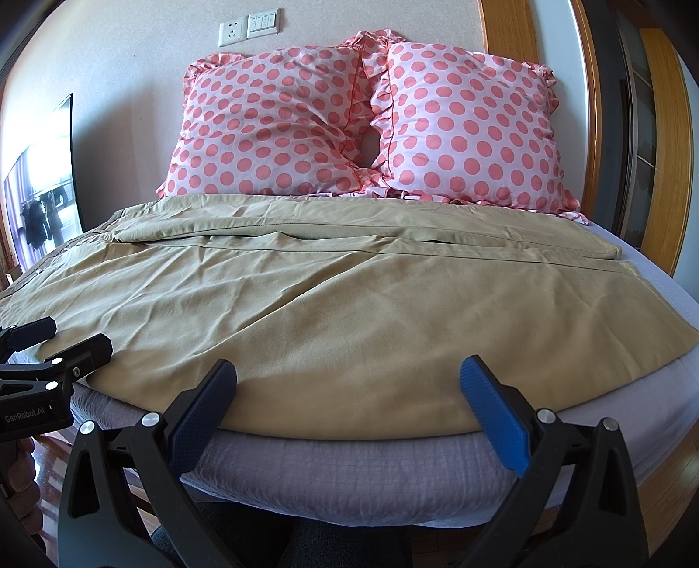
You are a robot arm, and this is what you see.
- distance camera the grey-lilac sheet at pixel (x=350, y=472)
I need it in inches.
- Its depth is about 3.0 inches.
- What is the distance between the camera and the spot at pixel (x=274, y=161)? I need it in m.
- Somewhere near 0.436 metres.
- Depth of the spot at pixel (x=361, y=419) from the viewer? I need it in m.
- Somewhere near 0.096 metres.
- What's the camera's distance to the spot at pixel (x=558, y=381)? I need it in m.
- I'd estimate 0.099 metres.
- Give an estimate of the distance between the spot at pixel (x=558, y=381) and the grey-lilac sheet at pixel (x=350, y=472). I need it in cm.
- approx 10.9 centimetres
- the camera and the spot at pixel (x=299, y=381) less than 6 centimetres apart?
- No
